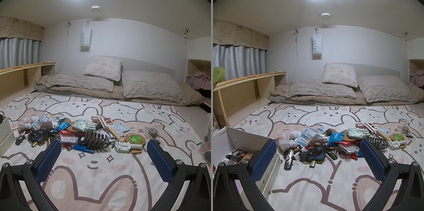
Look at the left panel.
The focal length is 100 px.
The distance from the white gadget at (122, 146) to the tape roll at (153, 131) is 0.193 meters.
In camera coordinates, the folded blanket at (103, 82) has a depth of 0.959 meters.
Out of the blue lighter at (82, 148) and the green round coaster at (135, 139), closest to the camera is the blue lighter.
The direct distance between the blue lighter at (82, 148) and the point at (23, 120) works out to 0.341 meters.
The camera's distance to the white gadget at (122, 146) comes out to 0.357 meters.
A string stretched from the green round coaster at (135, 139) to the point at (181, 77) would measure 1.394 meters.
